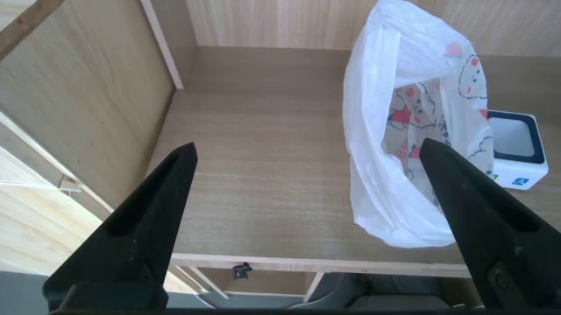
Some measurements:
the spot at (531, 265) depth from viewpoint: 0.070 metres.
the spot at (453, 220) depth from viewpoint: 0.104 metres.
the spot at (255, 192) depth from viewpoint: 0.452 metres.
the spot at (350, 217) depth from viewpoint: 0.431 metres.
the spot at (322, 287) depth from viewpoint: 1.021 metres.
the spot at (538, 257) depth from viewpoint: 0.070 metres.
